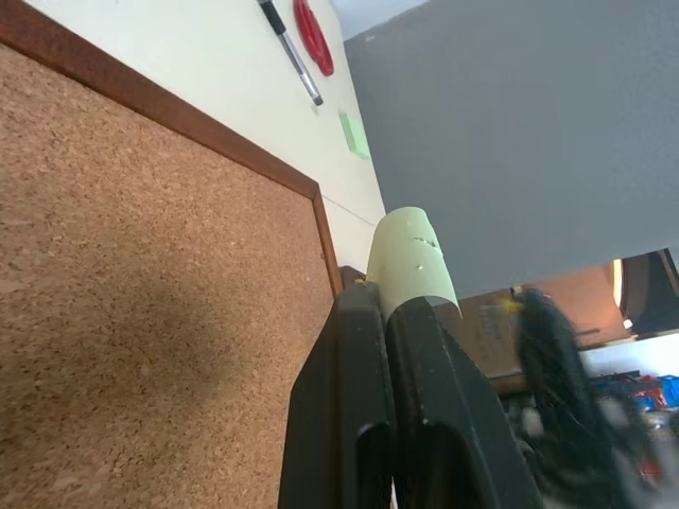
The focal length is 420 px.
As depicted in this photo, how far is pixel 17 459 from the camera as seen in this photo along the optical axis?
0.092 metres

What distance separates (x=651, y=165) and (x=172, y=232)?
27.26 inches

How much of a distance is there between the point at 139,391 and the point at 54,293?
0.125 feet

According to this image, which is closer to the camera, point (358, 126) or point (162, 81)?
point (162, 81)

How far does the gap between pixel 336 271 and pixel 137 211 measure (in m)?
0.182

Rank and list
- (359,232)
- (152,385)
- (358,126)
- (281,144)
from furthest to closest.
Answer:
(358,126) > (359,232) > (281,144) > (152,385)

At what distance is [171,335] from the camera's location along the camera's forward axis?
0.145 metres

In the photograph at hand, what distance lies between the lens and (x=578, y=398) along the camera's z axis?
0.182 m

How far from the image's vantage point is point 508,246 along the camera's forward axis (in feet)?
2.182

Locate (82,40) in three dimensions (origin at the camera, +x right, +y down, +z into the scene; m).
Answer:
(-0.087, -0.075, 0.140)

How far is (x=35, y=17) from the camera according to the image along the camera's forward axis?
0.415 ft

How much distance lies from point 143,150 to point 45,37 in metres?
0.044

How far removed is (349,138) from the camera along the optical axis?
52.9cm

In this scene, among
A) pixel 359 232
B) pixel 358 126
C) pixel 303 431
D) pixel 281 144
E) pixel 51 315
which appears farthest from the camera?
pixel 358 126

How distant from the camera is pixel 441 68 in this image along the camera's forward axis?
27.20 inches

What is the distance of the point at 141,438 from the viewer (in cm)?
12.2

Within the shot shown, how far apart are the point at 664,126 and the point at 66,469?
0.767 m

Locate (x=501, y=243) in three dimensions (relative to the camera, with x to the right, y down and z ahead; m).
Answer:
(0.260, -0.027, 0.668)

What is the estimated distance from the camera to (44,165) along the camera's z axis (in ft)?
0.385

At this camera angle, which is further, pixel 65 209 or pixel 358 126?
pixel 358 126

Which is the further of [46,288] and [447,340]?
[46,288]

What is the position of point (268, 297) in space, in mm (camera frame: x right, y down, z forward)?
(-36, 19, 214)

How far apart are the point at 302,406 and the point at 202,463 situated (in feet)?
0.327
